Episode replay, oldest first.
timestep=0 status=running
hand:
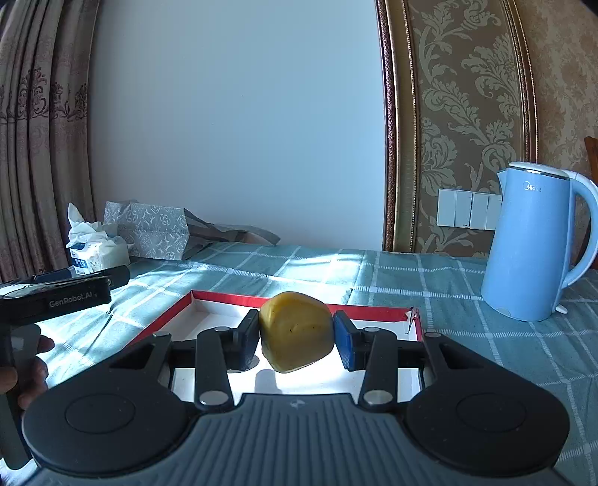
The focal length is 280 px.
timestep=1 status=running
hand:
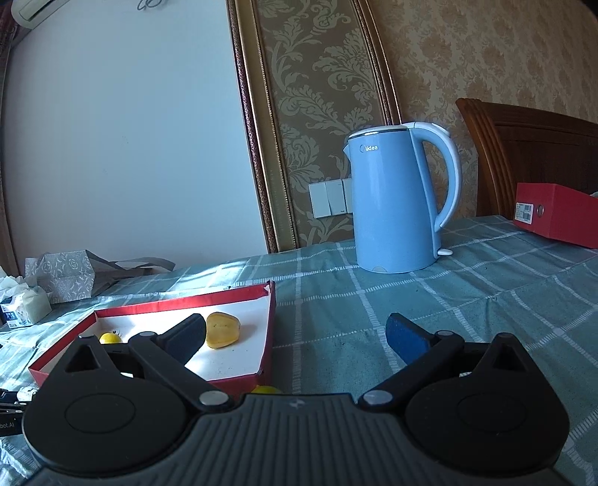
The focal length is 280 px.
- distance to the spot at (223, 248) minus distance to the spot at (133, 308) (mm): 409
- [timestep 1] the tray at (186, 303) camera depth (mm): 380
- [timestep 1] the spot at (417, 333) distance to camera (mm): 100
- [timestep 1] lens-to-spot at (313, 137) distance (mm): 677
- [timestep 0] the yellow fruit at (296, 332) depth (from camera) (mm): 121
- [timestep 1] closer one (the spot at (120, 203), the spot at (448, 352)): spot at (448, 352)
